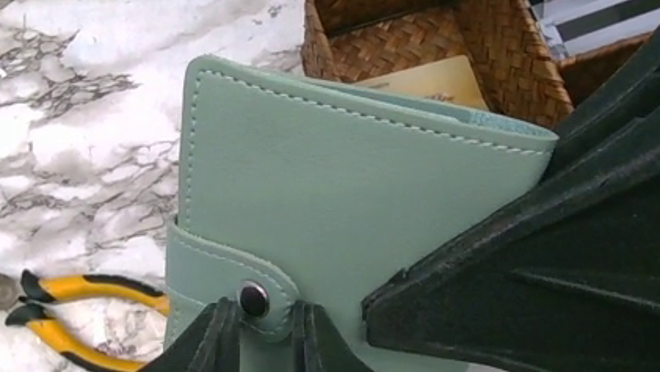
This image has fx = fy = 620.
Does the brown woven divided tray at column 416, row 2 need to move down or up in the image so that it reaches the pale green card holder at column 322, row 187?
Down.
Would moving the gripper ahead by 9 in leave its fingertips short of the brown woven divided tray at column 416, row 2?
Yes.
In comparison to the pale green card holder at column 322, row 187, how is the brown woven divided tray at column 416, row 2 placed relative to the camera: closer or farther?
Farther.
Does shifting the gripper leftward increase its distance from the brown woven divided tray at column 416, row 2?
Yes.
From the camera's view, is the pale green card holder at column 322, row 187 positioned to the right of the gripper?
Yes.
